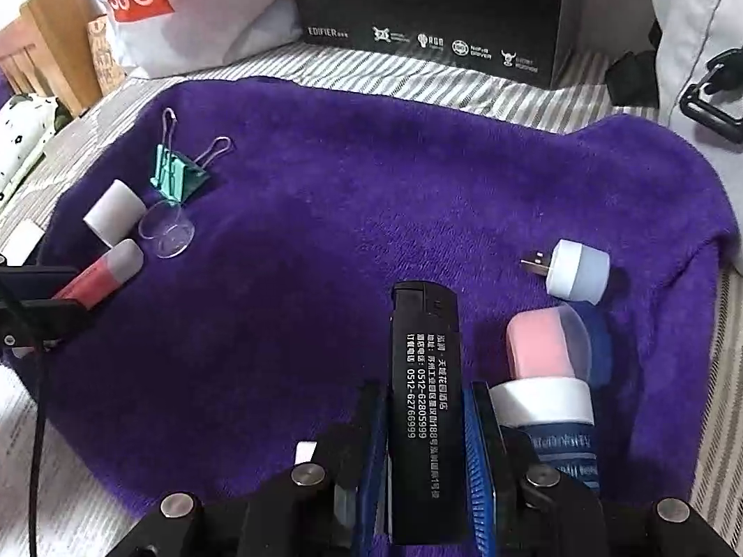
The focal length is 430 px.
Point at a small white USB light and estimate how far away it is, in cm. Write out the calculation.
Location: (575, 270)
Opposite edges: (558, 298), (572, 241)
Apparent span = sqrt((572 - 558)^2 + (298 - 241)^2) = 59 px
Physical span ≈ 2.3 cm
Depth = focal length * physical span / apparent span = 430 * 2.3 / 59 = 16.8 cm
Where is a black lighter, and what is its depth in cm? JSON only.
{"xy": [421, 424], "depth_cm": 11.4}
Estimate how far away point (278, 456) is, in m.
0.146
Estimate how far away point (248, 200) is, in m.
0.216
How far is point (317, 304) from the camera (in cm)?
18.0
